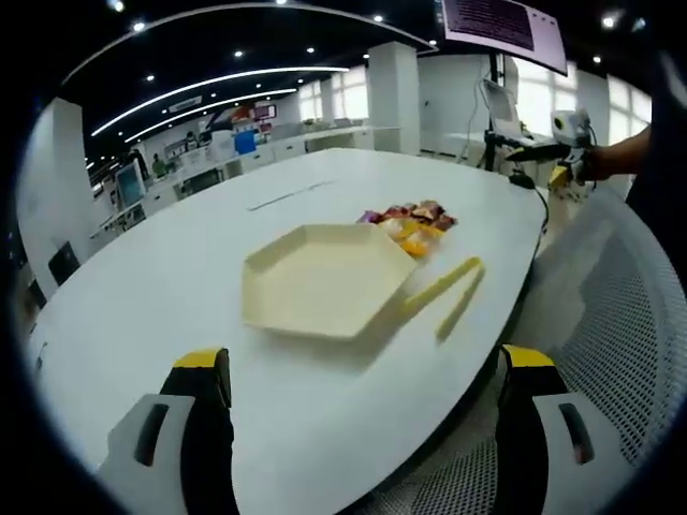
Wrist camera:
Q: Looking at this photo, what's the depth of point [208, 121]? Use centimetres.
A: 455.2 centimetres
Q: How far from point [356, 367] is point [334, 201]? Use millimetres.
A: 413 millimetres
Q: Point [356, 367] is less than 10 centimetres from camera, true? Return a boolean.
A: false
